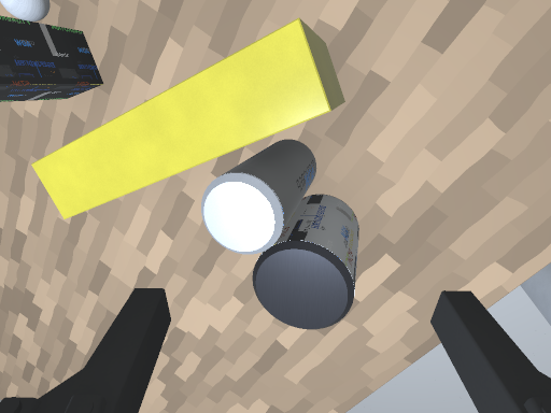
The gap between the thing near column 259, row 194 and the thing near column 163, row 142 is 1.0 cm.
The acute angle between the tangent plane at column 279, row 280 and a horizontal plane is 0°.
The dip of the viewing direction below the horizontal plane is 64°.
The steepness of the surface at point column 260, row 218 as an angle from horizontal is 0°.
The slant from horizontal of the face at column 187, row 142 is 0°.
